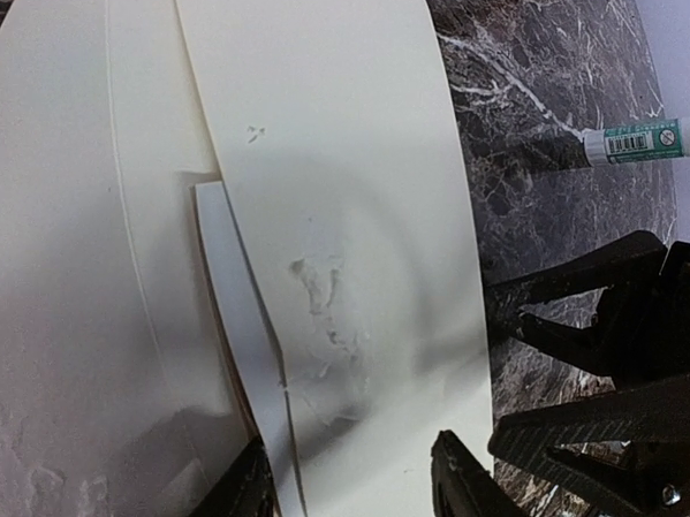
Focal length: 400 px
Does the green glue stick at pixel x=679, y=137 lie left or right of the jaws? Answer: right
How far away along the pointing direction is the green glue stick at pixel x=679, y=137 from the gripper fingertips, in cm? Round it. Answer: 11
